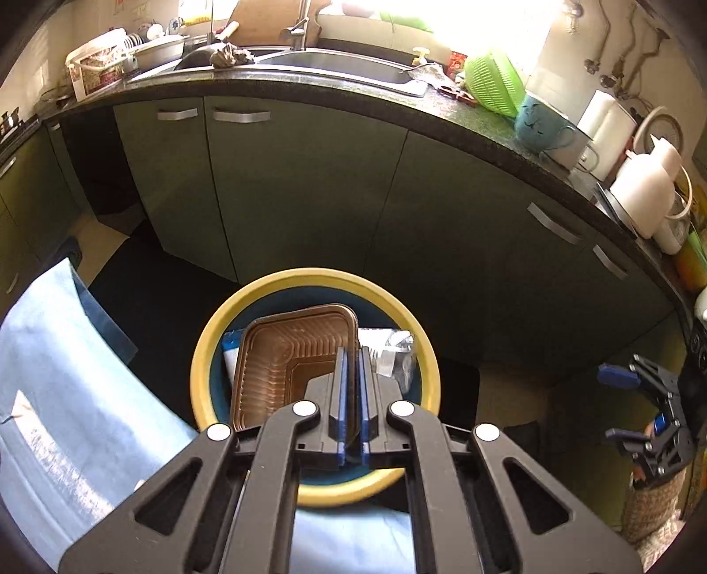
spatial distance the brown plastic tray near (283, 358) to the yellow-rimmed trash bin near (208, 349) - 122 mm
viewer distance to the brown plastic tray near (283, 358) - 150 mm
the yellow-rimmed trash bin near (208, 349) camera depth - 225 mm
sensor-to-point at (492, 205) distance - 408 mm
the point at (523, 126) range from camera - 333 mm
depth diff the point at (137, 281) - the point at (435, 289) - 264 mm
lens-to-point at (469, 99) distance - 443 mm
